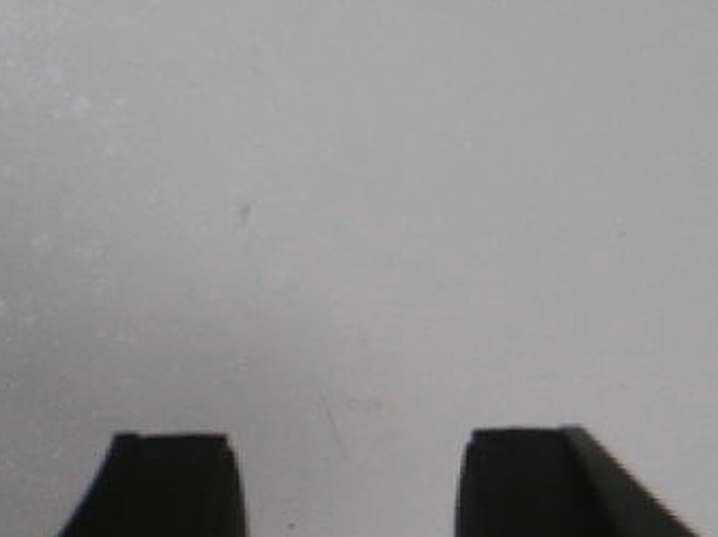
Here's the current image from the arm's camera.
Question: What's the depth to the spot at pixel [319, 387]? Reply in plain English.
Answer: I'd estimate 27.3 cm.

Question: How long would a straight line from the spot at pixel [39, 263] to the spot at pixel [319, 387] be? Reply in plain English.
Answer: Roughly 7.8 cm in a straight line.

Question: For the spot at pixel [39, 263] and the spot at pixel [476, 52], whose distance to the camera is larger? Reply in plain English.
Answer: The spot at pixel [476, 52] is deeper.

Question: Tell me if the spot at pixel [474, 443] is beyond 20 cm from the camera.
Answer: No.

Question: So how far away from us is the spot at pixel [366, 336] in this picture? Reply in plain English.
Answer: About 28.0 cm from the camera.

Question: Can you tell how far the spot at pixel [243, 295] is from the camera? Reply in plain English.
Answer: I'd estimate 27.6 cm.

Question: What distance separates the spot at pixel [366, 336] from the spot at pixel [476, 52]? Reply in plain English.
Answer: Somewhere around 9.4 cm.

